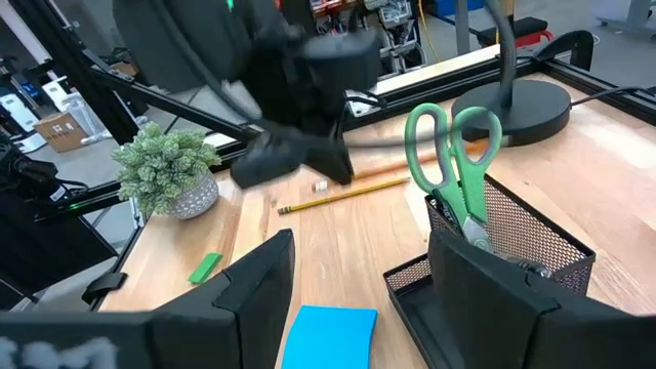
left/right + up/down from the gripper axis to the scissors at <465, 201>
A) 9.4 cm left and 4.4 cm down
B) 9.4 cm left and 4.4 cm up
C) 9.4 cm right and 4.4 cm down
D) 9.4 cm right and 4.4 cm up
C)

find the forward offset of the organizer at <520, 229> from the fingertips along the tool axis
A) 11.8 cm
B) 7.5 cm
A)

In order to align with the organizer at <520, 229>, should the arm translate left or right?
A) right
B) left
A)

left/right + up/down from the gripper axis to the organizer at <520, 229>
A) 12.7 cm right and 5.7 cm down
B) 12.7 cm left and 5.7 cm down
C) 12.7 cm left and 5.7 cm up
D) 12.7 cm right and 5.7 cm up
A)

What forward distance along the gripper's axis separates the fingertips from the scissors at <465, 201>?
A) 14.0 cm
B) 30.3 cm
A)

